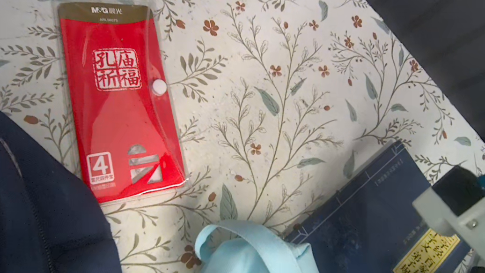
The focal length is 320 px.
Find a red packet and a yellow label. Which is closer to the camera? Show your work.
Red packet: pixel (127, 139), depth ≈ 25.7 cm
Yellow label: pixel (433, 246), depth ≈ 33.5 cm
Compare the depths: 25.7 < 33.5
Closer: red packet
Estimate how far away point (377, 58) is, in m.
0.395
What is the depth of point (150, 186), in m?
0.256
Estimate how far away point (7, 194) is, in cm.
16.0
